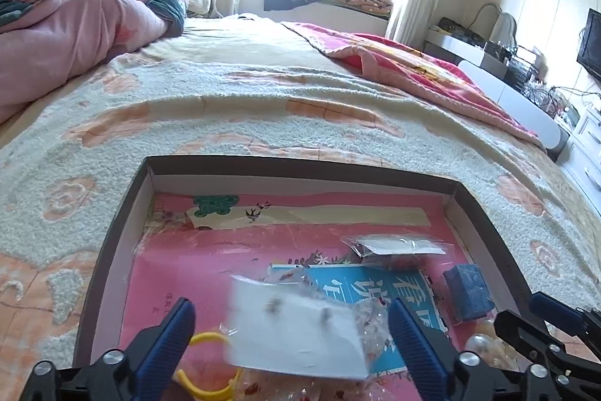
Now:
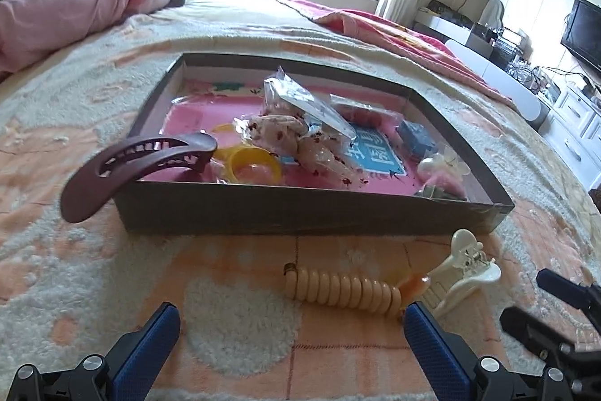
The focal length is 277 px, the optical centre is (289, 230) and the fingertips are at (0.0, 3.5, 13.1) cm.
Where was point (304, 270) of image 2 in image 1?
out of view
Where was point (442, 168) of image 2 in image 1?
[496, 356]
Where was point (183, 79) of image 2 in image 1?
[154, 194]
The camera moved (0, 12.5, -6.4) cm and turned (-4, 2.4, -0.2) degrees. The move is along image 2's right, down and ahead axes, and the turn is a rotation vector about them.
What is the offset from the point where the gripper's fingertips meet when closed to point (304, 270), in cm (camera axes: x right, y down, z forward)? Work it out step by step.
Match in image 1: out of view, so can't triangulate
Depth by eye ≈ 13.3 cm
Right of the camera = (x − centre x) × depth ÷ focal length = (304 − 289) × 13.3 ÷ 277 = 0.7 cm
Down from the camera = (y − centre y) × depth ÷ focal length = (270 − 230) × 13.3 ÷ 277 = 1.9 cm
From the fingertips = (right, down, depth) − fingertips = (0.7, 1.9, 13.3) − (0.0, 3.5, 13.1) = (0.7, -1.6, 0.2) cm
Is that point where the fingertips would close? maybe
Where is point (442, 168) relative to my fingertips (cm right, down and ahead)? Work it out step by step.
Match in image 1: (496, 356)
Lens distortion: too large to triangulate
Depth by eye ≈ 20.3 cm
Right of the camera ≈ 12.8 cm
Down from the camera ≈ -5.2 cm
From the fingertips = (right, down, depth) − fingertips = (12.8, -5.2, 20.3) − (0.0, 3.5, 13.1) = (12.8, -8.7, 7.2) cm
Is that point where the fingertips would close? no
